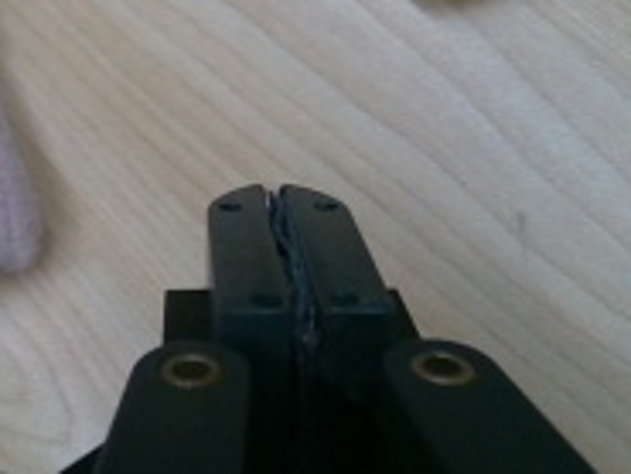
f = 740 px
Is the spot at (431, 46) in front of the spot at (400, 387), as seen from the camera?

No

Is the spot at (127, 148) in front of the spot at (247, 414), as seen from the camera?

No

What depth does the camera see the spot at (489, 11) at? (Unit: cm)

17.4

In this picture, how far from the camera is the spot at (141, 192)? (Unit: cm)

16.7

Tell me how far into the scene the spot at (421, 281) sits, measured from the camera. (Unit: cm)

16.6

